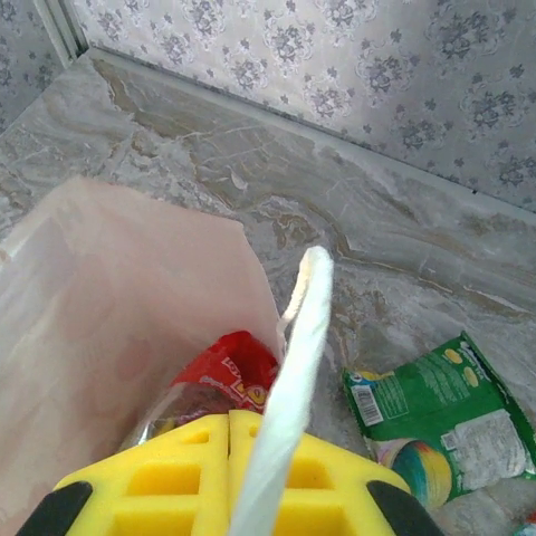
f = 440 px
1. If a scanner swept across the photo starting from its right edge, which would it reach first, the red snack packet located at (230,376) or the green packet located at (441,421)?
The green packet
2. A box must be placed so both the red snack packet located at (230,376) and the green packet located at (441,421) are to its left in the image. Which one should it sit just beside, the red snack packet located at (230,376) or the green packet located at (441,421)?
The green packet
